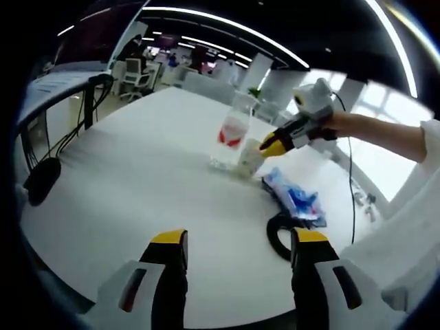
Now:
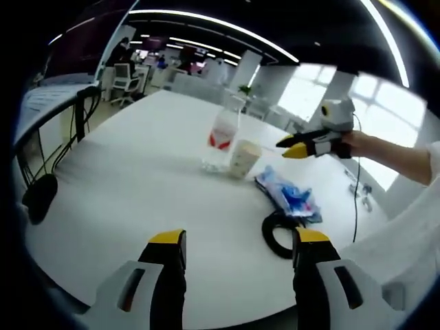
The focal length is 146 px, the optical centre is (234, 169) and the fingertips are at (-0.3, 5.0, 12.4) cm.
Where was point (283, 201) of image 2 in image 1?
[290, 203]
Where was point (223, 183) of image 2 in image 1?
[230, 181]
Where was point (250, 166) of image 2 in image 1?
[258, 165]
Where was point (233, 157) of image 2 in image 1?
[241, 155]
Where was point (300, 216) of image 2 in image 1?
[306, 219]
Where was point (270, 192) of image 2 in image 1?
[277, 193]
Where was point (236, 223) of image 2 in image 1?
[241, 222]
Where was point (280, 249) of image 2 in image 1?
[285, 251]
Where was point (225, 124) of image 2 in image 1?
[236, 121]
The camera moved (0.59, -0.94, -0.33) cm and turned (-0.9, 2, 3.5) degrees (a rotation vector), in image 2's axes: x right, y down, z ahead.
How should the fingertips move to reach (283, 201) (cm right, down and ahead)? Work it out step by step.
Match in image 1: (290, 203)
Lens distortion: small
With the camera's turn undone = (290, 203) rotated by (0.9, -2, -3.5) degrees = (286, 197)
Disparity in y = 197 − 201 = -4 px, too small to triangulate
Depth ≈ 28.3 cm
Right of the camera ≈ 10.2 cm
Down from the camera ≈ 6.6 cm
Offset = (right, down, depth) − fingertips = (10.2, 6.6, 28.3) − (-0.3, 5.0, 12.4) = (10.5, 1.6, 15.9) cm
Would the fingertips close on that exact spot? no
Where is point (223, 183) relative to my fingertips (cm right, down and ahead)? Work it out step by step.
Match in image 1: (230, 181)
Lens distortion: small
With the camera's turn undone = (230, 181) rotated by (0.9, -2, -3.5) degrees = (226, 179)
Disparity in y = 179 − 183 = -4 px, too small to triangulate
Depth ≈ 32.9 cm
Right of the camera = (x − centre x) × depth / focal length = (223 − 234) × 32.9 / 146 = -2.5 cm
Down from the camera = (y − centre y) × depth / focal length = (183 − 169) × 32.9 / 146 = 3.2 cm
Offset = (right, down, depth) − fingertips = (-2.5, 3.2, 32.9) − (-0.3, 5.0, 12.4) = (-2.2, -1.8, 20.5) cm
Would the fingertips close on that exact spot? no
